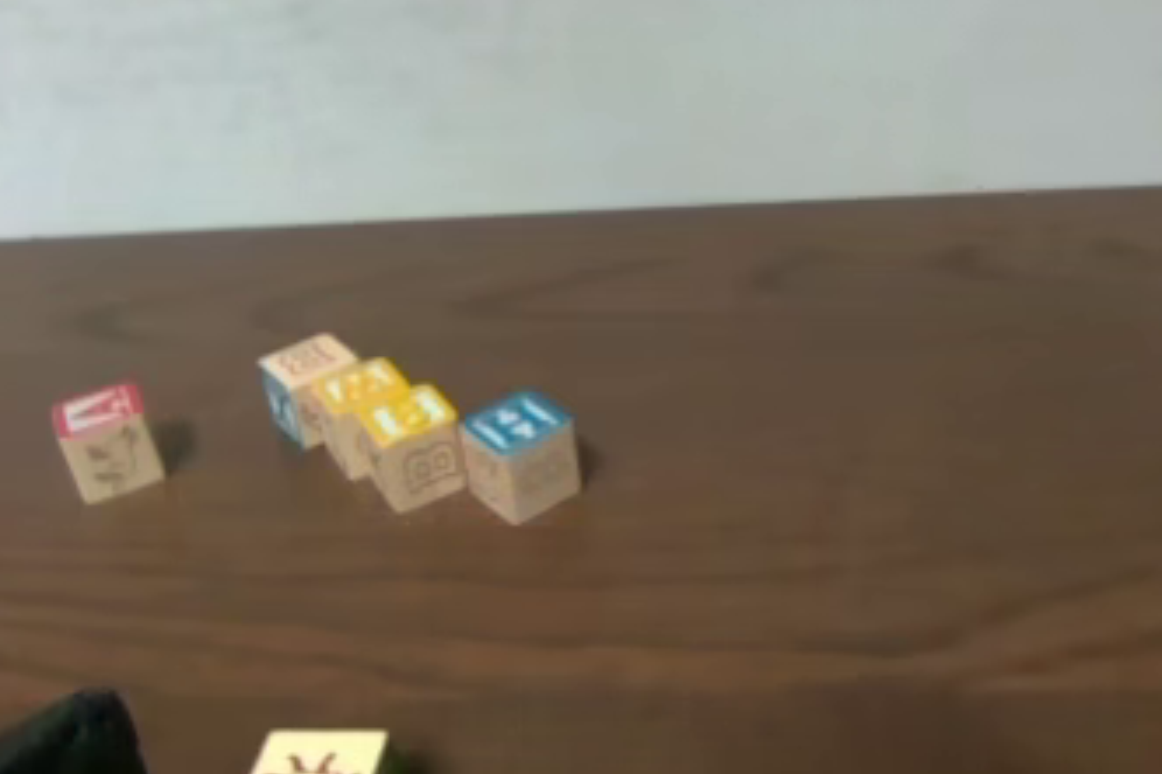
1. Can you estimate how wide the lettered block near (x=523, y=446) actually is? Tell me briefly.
Edge to edge, the lettered block near (x=523, y=446) spans 3.8 cm.
